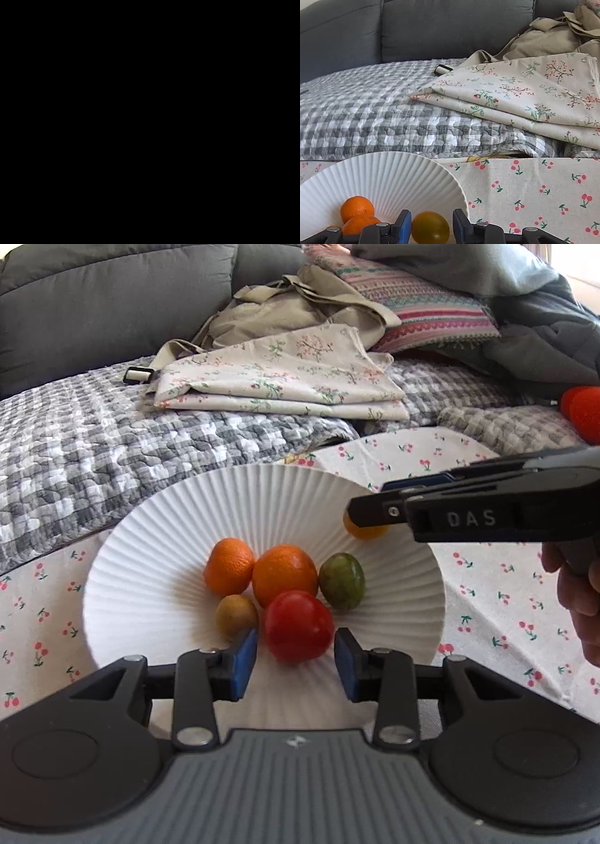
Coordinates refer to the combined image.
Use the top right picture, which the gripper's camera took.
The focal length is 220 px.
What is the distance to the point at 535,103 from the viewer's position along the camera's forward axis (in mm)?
337

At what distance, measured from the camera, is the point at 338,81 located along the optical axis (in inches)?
26.40

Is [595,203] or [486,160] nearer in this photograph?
[595,203]

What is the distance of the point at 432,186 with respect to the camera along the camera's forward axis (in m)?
0.214

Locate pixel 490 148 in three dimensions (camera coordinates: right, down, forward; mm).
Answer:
(52, 32, 279)

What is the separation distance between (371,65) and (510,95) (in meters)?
0.612

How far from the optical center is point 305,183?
227mm

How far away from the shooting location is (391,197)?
22.6 cm

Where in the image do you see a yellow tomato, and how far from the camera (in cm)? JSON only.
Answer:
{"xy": [430, 230], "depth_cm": 11.7}

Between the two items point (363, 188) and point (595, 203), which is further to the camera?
point (363, 188)

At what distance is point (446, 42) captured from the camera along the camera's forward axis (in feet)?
2.365

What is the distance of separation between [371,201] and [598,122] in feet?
1.002

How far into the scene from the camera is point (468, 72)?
1.500 ft

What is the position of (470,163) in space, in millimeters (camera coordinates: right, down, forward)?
(25, 50, 268)

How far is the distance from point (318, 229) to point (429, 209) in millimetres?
128

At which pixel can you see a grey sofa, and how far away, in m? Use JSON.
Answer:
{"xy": [456, 10], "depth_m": 0.699}

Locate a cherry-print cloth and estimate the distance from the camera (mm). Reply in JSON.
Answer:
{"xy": [567, 194], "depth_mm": 208}

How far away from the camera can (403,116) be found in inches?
13.53

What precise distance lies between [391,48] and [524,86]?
581mm

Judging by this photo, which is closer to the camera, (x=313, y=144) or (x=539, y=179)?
(x=539, y=179)
